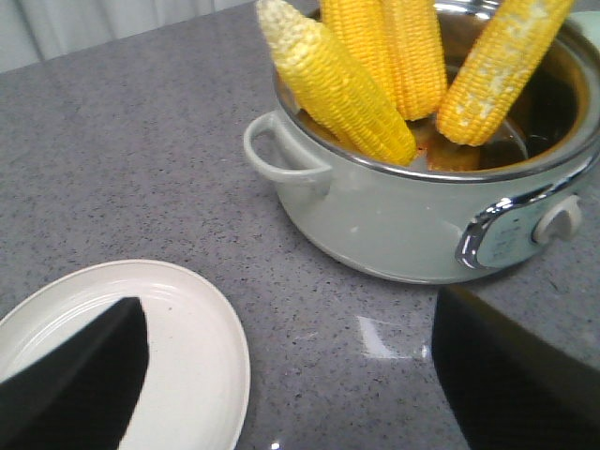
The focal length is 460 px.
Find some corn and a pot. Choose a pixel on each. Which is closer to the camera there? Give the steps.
Corn: pixel (516, 39), depth ≈ 34.3 cm
Pot: pixel (411, 224), depth ≈ 29.9 cm
Compare the depths: 29.9 < 34.3
Closer to the camera: pot
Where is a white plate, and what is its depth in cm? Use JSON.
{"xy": [192, 403], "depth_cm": 31.4}
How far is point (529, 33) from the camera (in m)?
0.340
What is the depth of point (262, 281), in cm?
38.5
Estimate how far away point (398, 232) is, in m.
0.307
